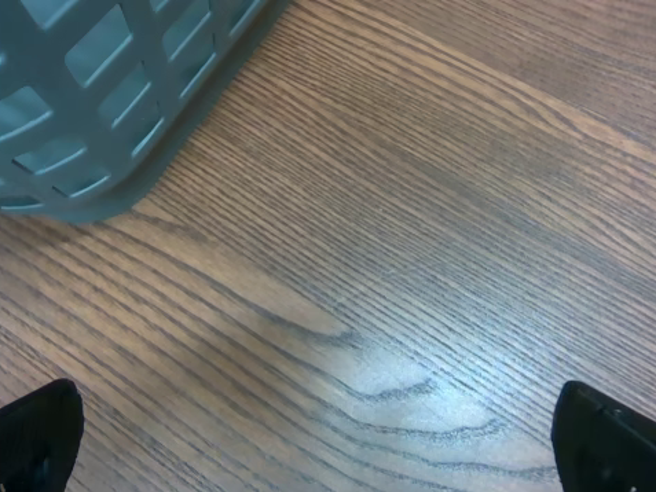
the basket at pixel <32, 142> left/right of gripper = Left.
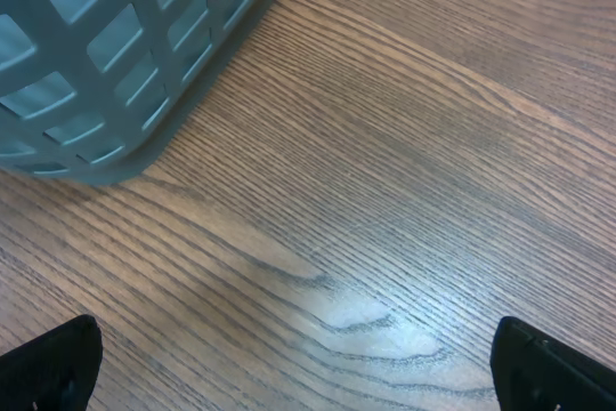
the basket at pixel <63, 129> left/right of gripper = Left.
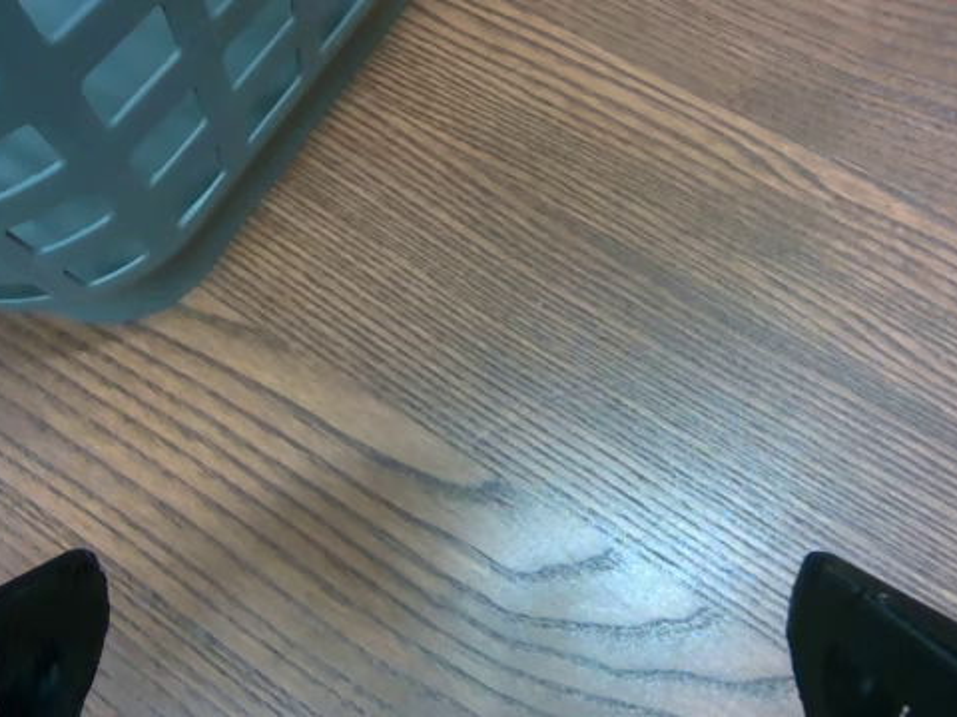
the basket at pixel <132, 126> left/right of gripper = Left.
